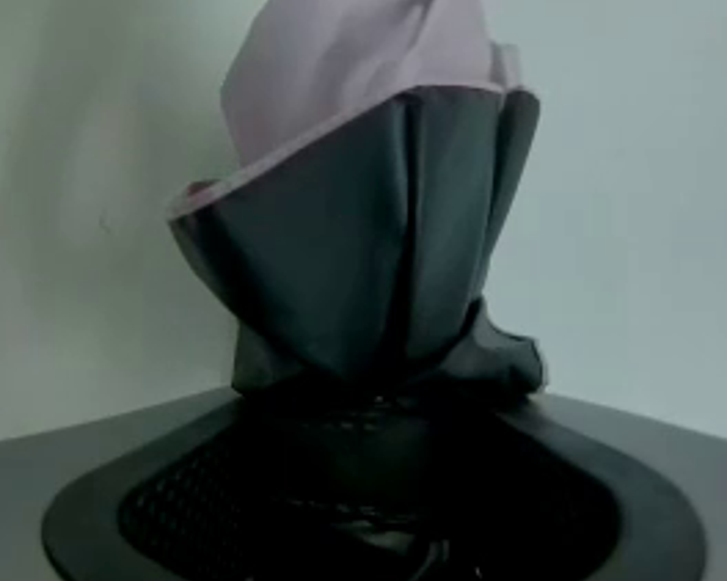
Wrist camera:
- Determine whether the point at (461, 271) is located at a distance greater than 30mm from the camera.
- Yes.
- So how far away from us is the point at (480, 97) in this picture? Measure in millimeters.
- ~71mm.
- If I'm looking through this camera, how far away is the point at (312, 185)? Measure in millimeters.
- ~72mm.
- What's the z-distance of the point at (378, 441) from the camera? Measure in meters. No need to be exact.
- ~0.09m.
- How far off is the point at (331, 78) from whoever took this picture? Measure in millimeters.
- ~83mm.
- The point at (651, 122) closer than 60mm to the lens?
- No.
